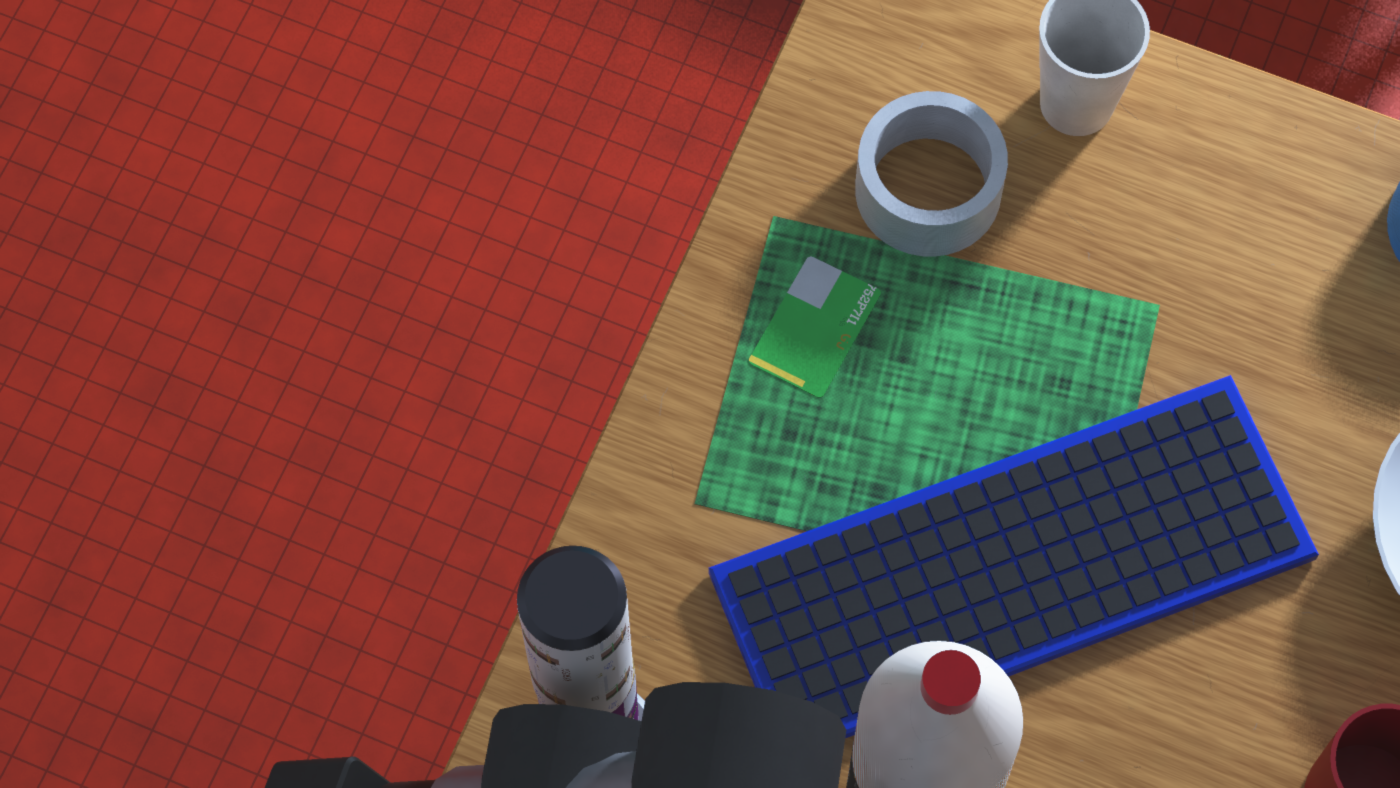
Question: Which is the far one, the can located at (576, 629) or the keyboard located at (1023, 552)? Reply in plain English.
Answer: In this photo, of the can located at (576, 629) and the keyboard located at (1023, 552), the more distant one is the keyboard.

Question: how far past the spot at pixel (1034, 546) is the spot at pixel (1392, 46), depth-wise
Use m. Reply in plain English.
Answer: From the viewpoint, the spot at pixel (1392, 46) is farther than the spot at pixel (1034, 546) by approximately 0.84 meters.

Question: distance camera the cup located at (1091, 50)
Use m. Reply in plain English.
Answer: The cup located at (1091, 50) has a depth from the camera of 1.98 meters.

